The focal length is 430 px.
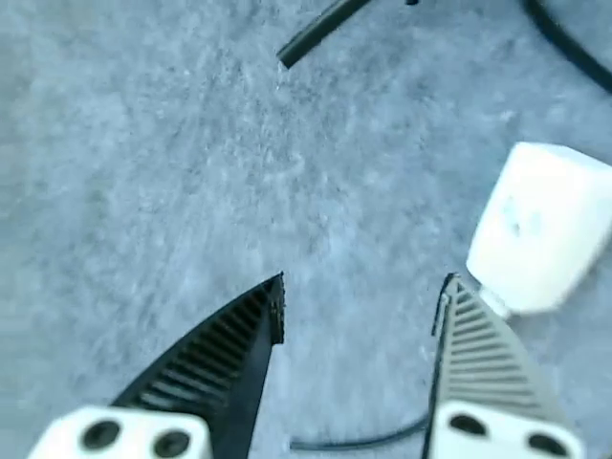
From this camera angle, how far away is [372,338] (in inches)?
7.06

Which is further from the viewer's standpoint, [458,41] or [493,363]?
[458,41]

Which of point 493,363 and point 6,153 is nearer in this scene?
point 493,363

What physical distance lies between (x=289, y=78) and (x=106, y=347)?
14.3 centimetres

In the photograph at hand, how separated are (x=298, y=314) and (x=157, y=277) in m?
0.060

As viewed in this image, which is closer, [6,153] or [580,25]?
[580,25]

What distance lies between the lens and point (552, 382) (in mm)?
178

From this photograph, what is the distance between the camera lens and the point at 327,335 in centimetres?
18.1

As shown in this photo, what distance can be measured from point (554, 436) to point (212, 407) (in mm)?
60

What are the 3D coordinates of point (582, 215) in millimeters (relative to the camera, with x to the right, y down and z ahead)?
(81, -4, 127)

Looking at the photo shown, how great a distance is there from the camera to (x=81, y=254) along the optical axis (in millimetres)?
178

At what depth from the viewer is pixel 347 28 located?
5.35 inches

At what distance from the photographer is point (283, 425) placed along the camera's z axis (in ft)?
0.662

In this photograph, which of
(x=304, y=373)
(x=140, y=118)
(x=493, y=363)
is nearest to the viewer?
(x=493, y=363)

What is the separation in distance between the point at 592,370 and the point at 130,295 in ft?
0.630

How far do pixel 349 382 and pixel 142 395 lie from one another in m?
0.122

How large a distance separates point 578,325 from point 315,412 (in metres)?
0.115

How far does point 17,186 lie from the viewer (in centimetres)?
16.9

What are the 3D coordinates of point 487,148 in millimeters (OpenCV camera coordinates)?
(61, -27, 146)

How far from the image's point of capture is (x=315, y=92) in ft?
0.474

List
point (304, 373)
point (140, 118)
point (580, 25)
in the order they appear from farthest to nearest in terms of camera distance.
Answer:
point (304, 373), point (140, 118), point (580, 25)

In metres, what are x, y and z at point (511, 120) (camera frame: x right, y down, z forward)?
(0.066, -0.036, 0.141)

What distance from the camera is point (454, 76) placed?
0.453 ft
